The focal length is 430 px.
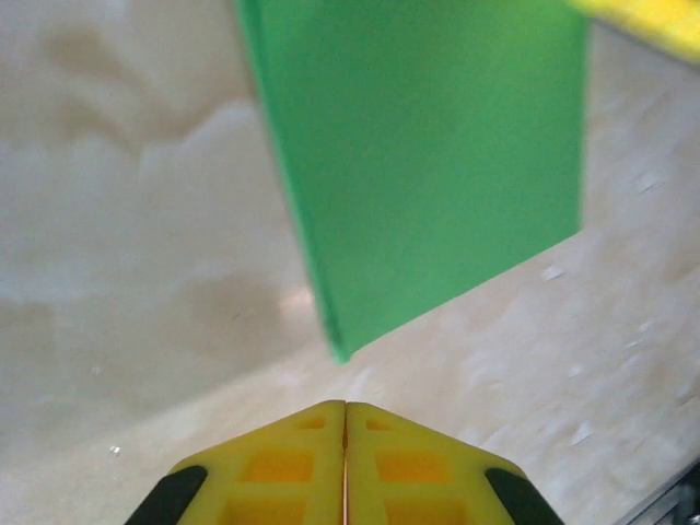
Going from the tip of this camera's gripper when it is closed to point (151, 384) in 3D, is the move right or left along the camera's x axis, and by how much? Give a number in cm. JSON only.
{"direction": "left", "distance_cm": 4.3}

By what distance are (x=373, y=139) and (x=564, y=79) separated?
6.5 centimetres

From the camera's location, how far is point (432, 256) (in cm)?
12.0

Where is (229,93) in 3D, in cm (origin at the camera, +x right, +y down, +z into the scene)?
(-2.2, -3.3, 8.2)

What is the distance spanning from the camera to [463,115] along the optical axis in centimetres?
10.9

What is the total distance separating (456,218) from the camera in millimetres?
119

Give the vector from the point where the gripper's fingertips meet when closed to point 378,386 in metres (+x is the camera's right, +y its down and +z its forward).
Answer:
(0.010, 0.001, 0.033)

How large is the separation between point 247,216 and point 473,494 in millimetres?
66

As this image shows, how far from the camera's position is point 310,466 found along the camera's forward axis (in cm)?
7.0

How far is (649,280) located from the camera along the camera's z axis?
18.1 centimetres

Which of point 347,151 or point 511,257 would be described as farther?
point 511,257

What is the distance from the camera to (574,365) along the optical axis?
0.17 metres

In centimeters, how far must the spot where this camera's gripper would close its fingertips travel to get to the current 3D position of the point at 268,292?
3.4

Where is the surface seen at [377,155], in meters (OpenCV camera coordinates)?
(0.008, -0.026, 0.101)

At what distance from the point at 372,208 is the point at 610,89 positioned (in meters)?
0.09

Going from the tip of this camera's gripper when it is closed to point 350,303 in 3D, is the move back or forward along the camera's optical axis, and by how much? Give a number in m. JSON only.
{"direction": "forward", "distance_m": 0.018}

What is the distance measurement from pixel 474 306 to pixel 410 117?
0.206 ft

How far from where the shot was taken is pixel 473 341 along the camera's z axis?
0.458 ft

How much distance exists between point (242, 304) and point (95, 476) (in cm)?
5.0

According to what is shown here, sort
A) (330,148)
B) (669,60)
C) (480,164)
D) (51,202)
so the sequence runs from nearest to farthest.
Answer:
(51,202)
(330,148)
(480,164)
(669,60)

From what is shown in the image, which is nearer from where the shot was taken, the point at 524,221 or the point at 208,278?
the point at 208,278

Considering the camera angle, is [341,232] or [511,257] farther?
[511,257]

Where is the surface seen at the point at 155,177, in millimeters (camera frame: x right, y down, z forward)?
(-35, -17, 81)

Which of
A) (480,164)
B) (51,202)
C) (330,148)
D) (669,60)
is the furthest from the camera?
(669,60)

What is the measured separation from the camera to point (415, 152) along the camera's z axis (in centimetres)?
10.6

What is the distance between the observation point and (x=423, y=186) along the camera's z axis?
0.362 ft

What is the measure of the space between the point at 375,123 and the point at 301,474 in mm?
74
